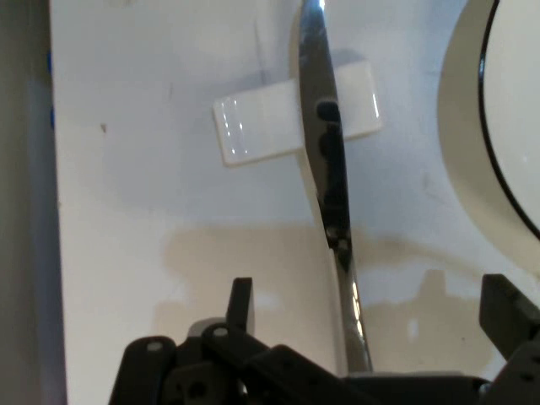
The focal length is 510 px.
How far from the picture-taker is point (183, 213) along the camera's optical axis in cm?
24.8

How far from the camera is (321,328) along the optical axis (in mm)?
240

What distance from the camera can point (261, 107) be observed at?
23.0cm

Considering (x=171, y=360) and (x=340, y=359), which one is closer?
(x=171, y=360)

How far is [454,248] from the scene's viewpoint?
0.749ft

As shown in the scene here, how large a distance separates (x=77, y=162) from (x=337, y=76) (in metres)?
0.134

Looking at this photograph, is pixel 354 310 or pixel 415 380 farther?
pixel 354 310

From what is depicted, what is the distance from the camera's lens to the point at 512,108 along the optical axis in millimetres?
209

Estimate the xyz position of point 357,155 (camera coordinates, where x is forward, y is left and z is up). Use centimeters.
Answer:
(23.3, -4.0, 2.1)

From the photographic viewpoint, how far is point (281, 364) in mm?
108

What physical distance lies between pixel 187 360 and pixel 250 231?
119 mm

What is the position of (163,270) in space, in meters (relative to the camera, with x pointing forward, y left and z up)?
(0.251, 0.053, -0.034)

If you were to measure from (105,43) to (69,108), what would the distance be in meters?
0.037

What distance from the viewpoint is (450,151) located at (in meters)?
0.226

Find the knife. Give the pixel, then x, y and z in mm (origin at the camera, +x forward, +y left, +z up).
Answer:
[329, 185], at (226, -26, 7)

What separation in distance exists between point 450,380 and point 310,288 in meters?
0.137

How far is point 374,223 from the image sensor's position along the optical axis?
0.233 metres
